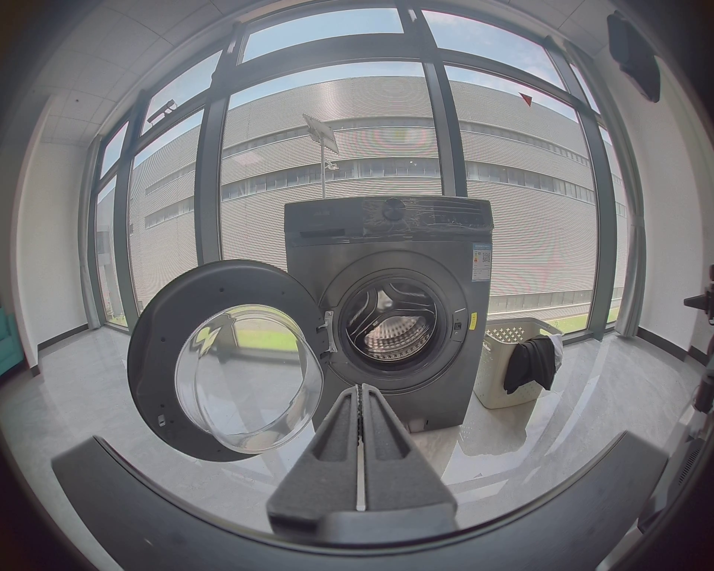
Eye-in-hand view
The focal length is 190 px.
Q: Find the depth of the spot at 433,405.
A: About 58.9 cm.
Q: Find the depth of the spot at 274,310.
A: About 38.5 cm.
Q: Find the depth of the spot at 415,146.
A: About 92.4 cm.
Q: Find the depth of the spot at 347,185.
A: About 100.4 cm.
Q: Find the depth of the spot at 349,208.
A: About 48.2 cm.
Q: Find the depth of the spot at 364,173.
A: About 98.3 cm.
